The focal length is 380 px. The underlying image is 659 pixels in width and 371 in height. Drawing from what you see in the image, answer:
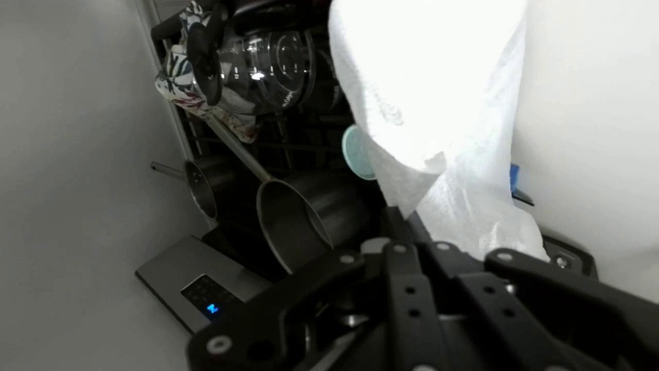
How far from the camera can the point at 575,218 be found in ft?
1.298

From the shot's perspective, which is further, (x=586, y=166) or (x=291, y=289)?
(x=586, y=166)

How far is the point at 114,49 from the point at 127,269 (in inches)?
22.74

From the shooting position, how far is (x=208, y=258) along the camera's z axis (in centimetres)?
96.5

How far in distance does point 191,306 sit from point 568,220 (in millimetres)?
716

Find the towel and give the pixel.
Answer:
(453, 93)

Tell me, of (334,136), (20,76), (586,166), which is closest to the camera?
(586,166)

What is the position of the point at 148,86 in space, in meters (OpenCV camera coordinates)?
(-0.503, -0.277, 1.035)

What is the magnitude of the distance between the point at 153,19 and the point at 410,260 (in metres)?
1.152

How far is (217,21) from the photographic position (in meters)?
0.436

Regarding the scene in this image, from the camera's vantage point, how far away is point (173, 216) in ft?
3.639

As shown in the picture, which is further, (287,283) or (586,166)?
(586,166)

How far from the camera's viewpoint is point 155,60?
1037mm

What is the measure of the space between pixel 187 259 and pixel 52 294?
0.309m

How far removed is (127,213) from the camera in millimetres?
1016

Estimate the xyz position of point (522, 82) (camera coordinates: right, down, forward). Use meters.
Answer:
(0.192, -0.107, 0.381)

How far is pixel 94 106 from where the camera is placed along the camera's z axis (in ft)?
3.085

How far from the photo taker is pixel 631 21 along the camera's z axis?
0.991 ft
